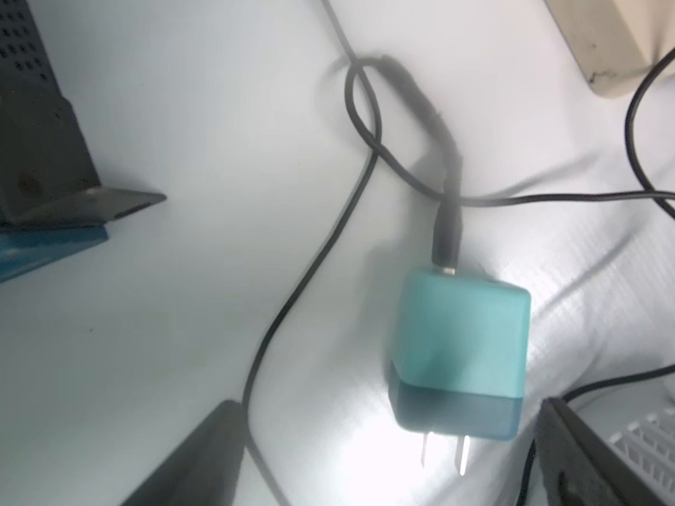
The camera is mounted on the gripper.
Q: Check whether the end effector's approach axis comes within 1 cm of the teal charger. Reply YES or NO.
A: NO.
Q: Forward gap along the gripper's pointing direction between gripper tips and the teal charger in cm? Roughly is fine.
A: 3 cm.
